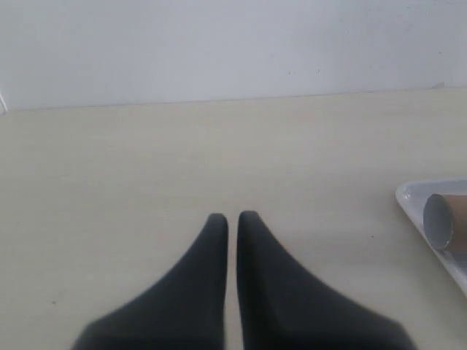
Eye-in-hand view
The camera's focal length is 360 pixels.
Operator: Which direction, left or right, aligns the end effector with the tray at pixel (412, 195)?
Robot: right
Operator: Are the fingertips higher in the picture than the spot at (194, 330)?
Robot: yes
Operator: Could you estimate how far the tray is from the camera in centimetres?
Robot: 41.0 cm
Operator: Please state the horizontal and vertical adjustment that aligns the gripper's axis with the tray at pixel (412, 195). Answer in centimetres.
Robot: right 20.2 cm, down 11.0 cm
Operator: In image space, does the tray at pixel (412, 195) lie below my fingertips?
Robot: no
